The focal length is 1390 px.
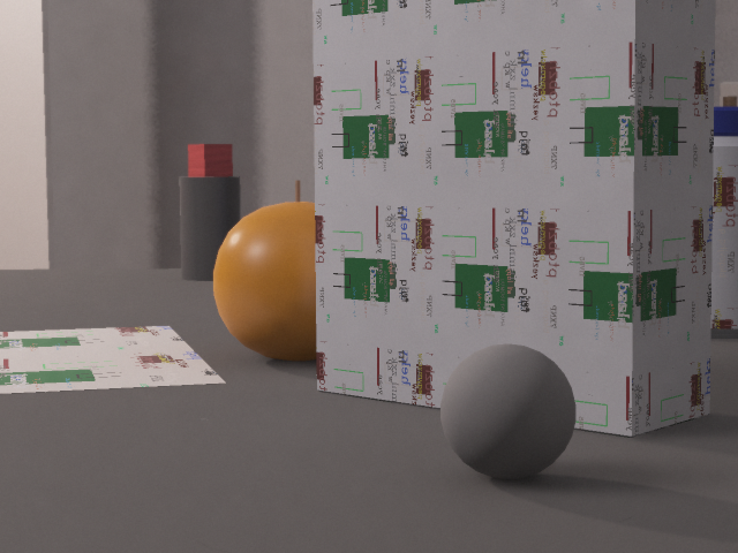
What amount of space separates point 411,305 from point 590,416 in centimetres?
8.6

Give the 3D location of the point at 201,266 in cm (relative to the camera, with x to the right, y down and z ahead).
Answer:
(-13.1, -0.8, 107.8)

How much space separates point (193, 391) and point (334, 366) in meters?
0.061

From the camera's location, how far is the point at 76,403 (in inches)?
21.31

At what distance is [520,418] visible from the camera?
392 mm

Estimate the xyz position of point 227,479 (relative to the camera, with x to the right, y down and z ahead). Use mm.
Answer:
(-42, 61, 412)

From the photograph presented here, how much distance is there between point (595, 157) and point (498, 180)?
1.61 inches

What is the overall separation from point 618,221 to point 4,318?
1.570 ft

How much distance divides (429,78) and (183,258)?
1.965ft

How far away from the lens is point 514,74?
49.0 cm

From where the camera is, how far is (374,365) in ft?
1.785

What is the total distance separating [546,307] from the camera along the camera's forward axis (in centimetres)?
48.9

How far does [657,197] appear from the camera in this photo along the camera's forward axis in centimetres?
47.4

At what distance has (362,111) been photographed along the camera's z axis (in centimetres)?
53.9

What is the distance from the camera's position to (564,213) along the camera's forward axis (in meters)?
0.481

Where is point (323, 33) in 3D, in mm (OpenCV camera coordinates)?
(-18, -96, 549)

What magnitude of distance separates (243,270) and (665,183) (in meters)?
0.215

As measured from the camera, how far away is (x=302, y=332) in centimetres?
62.1

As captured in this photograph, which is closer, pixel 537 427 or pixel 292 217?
pixel 537 427
